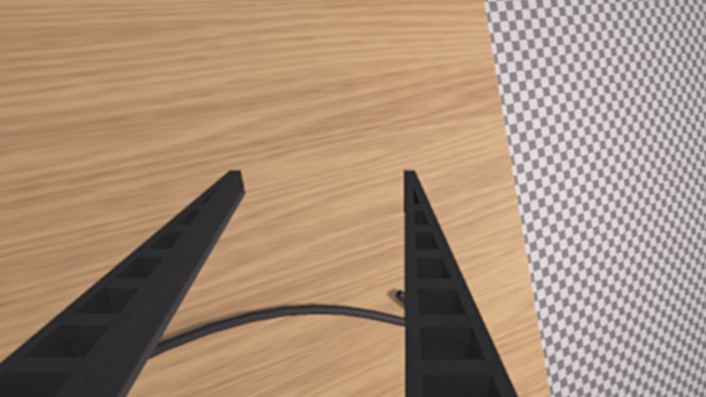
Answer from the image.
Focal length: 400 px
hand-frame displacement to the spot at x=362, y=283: right by 0.1 centimeters, down by 12.5 centimeters, forward by 7.9 centimeters
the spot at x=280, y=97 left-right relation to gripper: left
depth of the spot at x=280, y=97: 23.4 centimeters
